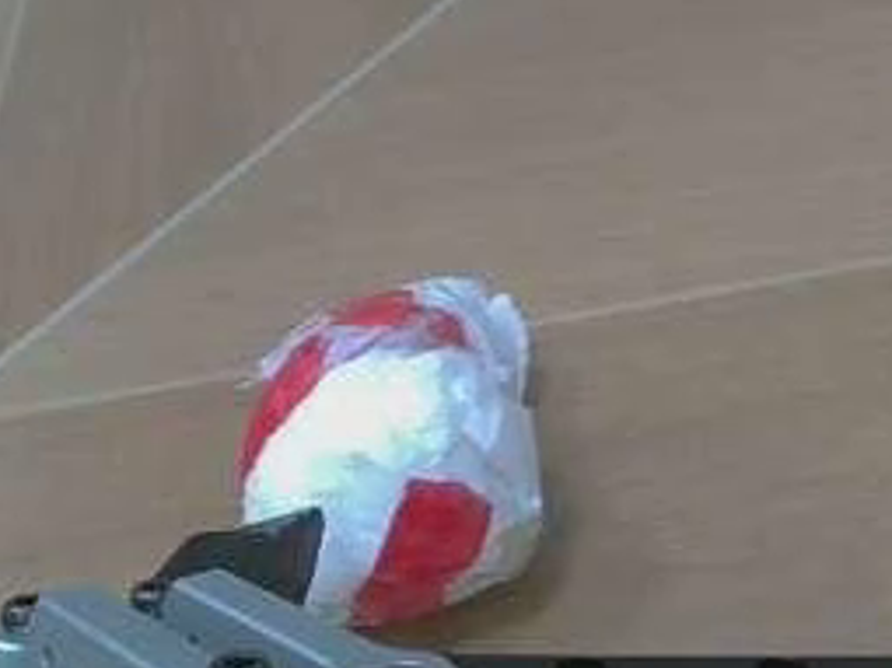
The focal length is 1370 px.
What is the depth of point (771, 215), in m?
0.32
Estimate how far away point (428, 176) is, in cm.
34.7
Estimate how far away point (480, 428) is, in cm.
23.6
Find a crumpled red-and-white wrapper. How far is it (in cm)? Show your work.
Location: (393, 442)
Edges: (370, 298), (403, 622)
Size in the image = √((403 - 370)² + (622 - 298)²) = 326 px
Actual size ≈ 5.8 cm
Depth = focal length × actual size / size in the image = 1370 × 5.8 / 326 = 24.4 cm
